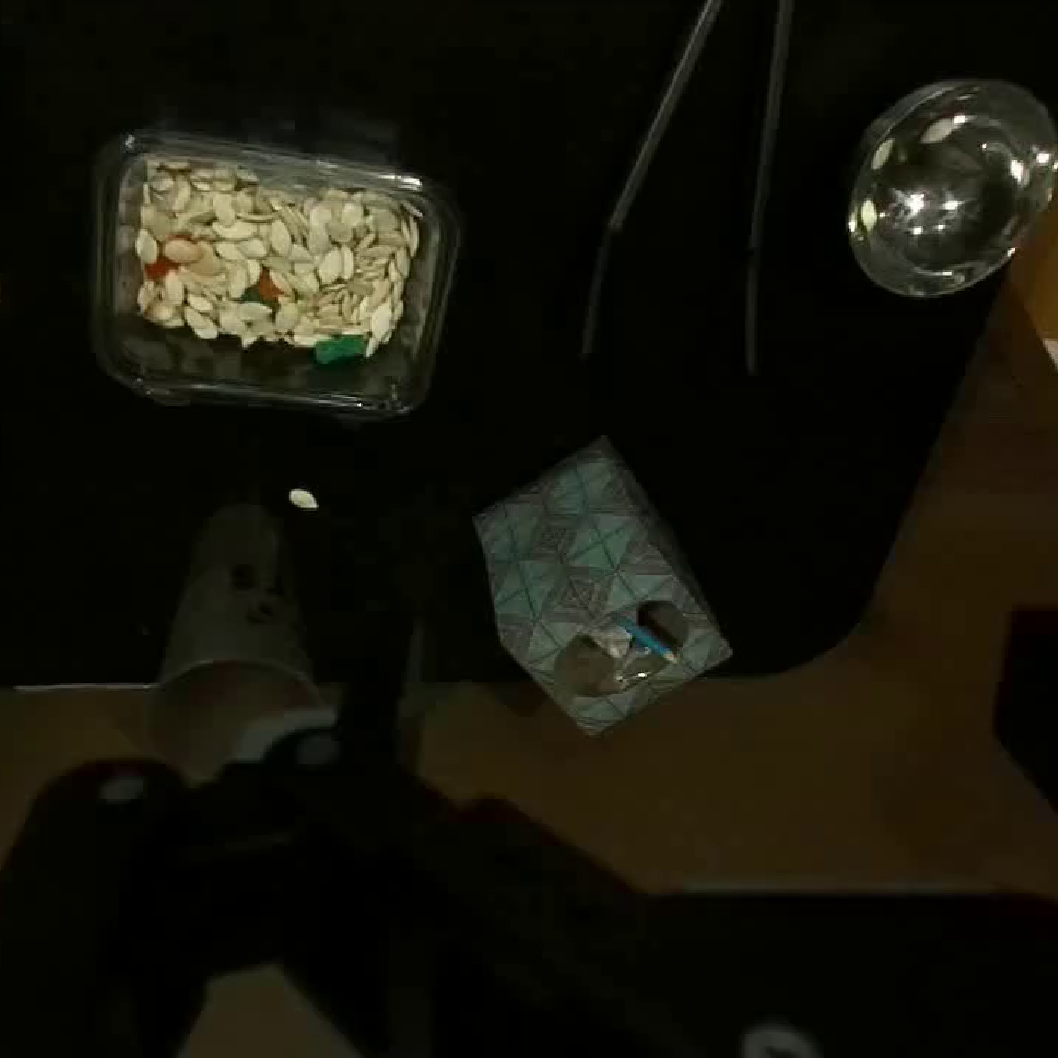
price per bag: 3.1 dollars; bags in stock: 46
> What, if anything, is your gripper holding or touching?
A pale, cup-like object, apparently
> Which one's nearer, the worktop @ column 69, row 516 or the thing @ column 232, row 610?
thing @ column 232, row 610
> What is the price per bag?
3.1 dollars
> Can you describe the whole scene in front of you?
It is a dimly lit view of a black surface with a clear container of pale seeds, a clear round bowl and a box with a geometric pattern. A single seed lies loose on the surface, and two thin bars stretch down from the top. A dark gripper reaches in from the bottom, with a brownish floor beyond the black surface.
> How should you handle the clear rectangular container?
Grip it gently by its sides and keep it level so nothing spills out.
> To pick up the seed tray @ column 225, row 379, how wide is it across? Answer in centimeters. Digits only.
18.7
